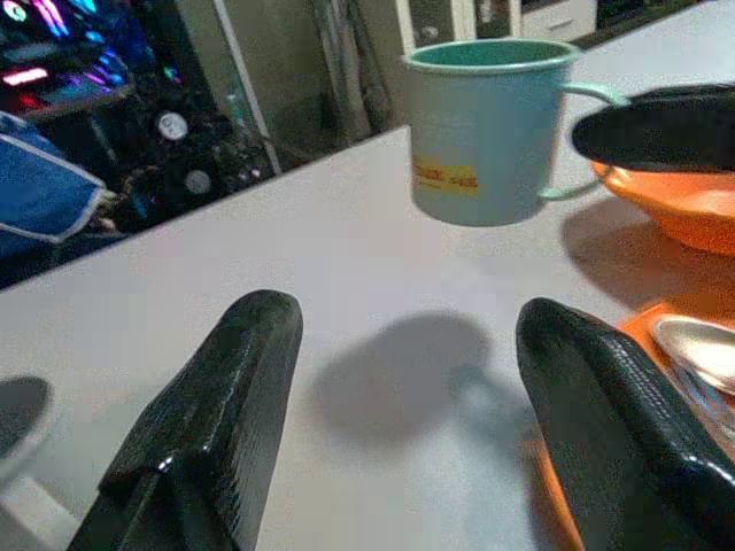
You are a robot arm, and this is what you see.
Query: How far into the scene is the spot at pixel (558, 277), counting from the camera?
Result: 326 mm
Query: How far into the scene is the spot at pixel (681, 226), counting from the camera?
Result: 290 mm
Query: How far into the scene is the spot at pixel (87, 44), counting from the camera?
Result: 942 mm
